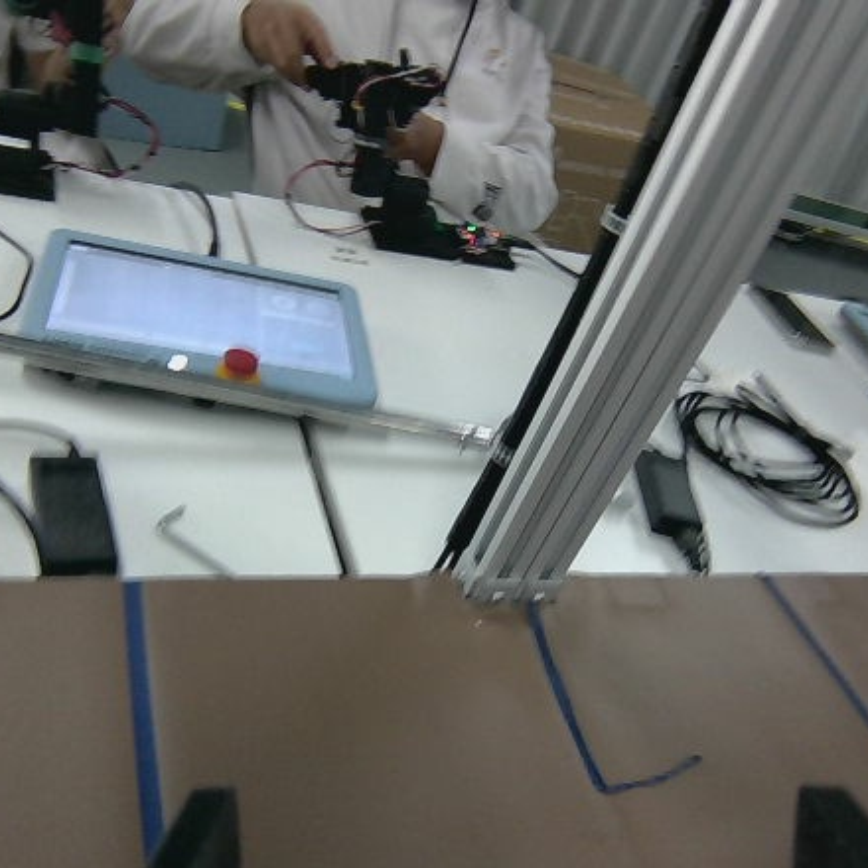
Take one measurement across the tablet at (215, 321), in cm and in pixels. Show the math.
True size ≈ 29.1 cm
Edge pixels: (34, 285), (367, 351)
Size in pixels = √((367 − 34)² + (351 − 285)²) = 339 px
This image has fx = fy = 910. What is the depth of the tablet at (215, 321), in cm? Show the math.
Distance = focal length × true size / size in pixels = 910 × 29.1 / 339 = 78.1 cm
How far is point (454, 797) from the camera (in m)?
0.49
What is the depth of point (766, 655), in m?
0.67
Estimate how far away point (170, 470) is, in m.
0.71
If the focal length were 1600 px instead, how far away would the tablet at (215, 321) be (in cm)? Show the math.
Distance = focal length × true size / size in pixels = 1600 × 29.1 / 339 = 137.3 cm
